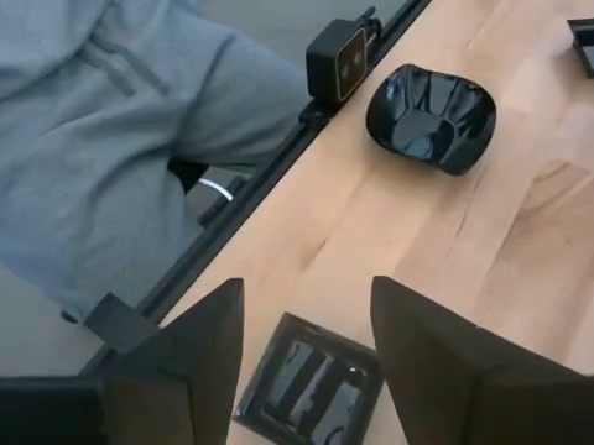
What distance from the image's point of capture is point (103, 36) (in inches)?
19.10

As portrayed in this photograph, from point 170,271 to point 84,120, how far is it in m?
0.287

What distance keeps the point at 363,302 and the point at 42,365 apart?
1.171 meters

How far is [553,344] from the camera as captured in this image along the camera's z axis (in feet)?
0.724

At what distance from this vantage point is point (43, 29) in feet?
1.429

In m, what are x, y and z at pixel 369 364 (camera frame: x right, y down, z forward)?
(0.038, 0.075, 0.214)

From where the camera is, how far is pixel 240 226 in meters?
0.279

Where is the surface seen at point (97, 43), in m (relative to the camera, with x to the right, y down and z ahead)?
(-0.248, -0.222, 0.483)

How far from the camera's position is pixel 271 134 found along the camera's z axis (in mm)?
592

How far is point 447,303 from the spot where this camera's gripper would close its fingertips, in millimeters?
156

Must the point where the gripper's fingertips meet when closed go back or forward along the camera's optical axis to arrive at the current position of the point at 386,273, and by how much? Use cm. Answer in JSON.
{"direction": "forward", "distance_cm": 14.2}

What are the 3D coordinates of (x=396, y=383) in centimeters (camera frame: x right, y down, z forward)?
(2.2, 3.6, 9.1)

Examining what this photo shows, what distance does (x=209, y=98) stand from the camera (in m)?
0.550

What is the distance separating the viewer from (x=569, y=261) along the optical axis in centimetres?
24.5

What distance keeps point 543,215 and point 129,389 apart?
0.932 ft

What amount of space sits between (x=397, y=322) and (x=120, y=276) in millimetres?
425

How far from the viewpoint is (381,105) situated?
0.946 feet

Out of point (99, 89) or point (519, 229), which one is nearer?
point (519, 229)

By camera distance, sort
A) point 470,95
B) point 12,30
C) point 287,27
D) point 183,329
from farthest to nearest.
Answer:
point 287,27
point 12,30
point 470,95
point 183,329

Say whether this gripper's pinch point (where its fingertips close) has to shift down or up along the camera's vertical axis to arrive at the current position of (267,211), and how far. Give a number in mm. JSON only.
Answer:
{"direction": "up", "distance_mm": 27}

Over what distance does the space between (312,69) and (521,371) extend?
28.0 cm

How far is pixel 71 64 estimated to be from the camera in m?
0.463

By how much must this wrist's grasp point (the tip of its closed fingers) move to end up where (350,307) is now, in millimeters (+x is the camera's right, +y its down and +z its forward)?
(28, 31, 132)

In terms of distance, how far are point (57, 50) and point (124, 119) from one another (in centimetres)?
10.2

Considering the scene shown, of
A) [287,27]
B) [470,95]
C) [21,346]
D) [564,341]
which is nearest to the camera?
[564,341]

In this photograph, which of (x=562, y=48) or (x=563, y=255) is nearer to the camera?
(x=563, y=255)

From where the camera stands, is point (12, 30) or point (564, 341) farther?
point (12, 30)
